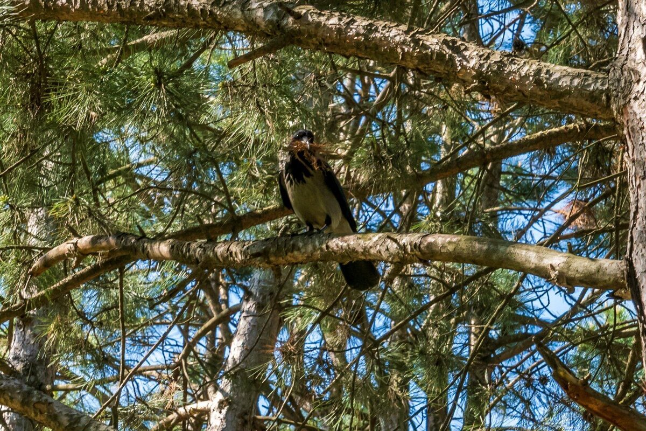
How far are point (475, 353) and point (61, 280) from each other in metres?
2.22

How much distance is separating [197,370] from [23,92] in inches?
218

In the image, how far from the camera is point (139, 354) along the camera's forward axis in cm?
1128

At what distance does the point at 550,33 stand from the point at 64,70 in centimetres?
508

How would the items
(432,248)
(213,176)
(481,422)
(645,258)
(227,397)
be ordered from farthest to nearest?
(227,397)
(213,176)
(481,422)
(432,248)
(645,258)

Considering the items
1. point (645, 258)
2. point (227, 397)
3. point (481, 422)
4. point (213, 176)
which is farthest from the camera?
point (227, 397)

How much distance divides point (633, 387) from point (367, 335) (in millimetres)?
4161

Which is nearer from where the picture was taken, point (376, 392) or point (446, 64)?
point (446, 64)

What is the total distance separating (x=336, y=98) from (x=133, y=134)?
548 centimetres

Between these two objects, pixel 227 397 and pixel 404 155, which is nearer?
pixel 404 155

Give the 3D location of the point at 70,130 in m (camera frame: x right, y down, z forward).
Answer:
(-1.34, -0.45, 7.37)

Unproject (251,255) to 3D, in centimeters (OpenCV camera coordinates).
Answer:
(-31, 18, 606)

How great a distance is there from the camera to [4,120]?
8.11m

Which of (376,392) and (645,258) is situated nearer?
(645,258)

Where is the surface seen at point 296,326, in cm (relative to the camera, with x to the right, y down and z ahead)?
(-19, 80, 1002)

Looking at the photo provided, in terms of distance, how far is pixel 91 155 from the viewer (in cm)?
788

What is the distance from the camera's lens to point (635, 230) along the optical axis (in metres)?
4.10

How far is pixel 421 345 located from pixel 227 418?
1.59 meters

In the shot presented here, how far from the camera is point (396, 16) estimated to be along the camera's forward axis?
7918 millimetres

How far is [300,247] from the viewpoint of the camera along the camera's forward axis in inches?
231

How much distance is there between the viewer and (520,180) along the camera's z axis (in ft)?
41.0

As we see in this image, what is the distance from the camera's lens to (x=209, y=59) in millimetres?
7703

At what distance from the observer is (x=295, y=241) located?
5.94m
